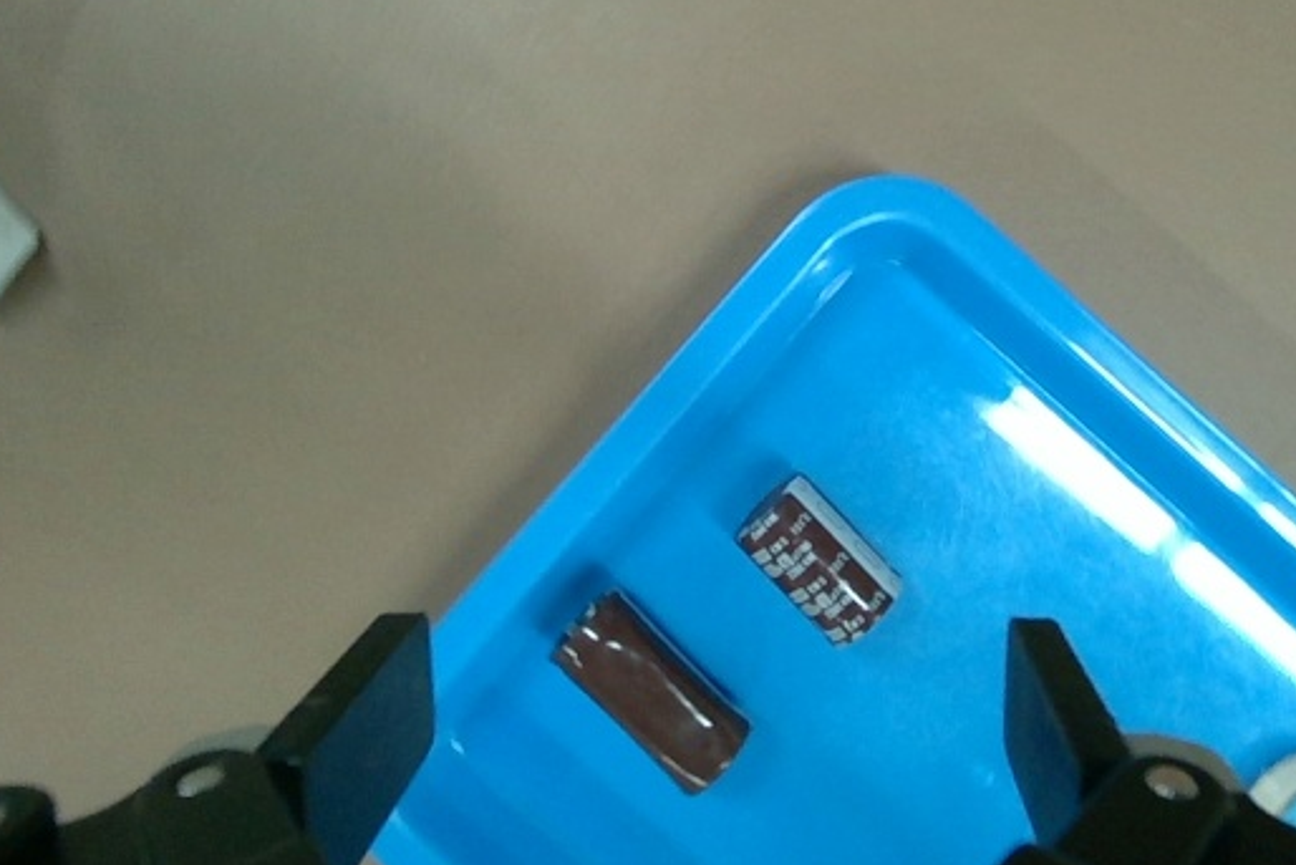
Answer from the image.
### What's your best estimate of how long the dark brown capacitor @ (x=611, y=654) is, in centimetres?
Estimated 6.1cm.

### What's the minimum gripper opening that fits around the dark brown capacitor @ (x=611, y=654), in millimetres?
Best guess: 25mm.

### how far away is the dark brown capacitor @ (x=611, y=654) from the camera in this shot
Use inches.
I'd say 11.3in.

